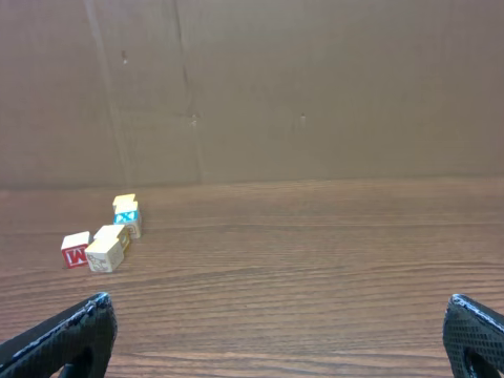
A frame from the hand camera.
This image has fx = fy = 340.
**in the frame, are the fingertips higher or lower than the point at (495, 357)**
In the frame, the fingertips appear higher than the point at (495, 357).

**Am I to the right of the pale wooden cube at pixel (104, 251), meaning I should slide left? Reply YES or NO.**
YES

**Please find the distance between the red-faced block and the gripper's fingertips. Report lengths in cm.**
The straight-line distance between the gripper tips and the red-faced block is 41.6 centimetres.

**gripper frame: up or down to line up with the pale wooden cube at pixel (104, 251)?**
To aim directly at the pale wooden cube at pixel (104, 251), the end effector must shift, in its own frame, down.

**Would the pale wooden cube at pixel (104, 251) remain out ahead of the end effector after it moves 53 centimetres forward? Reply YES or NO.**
NO

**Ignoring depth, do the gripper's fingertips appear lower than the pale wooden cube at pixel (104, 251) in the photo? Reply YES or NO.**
YES.

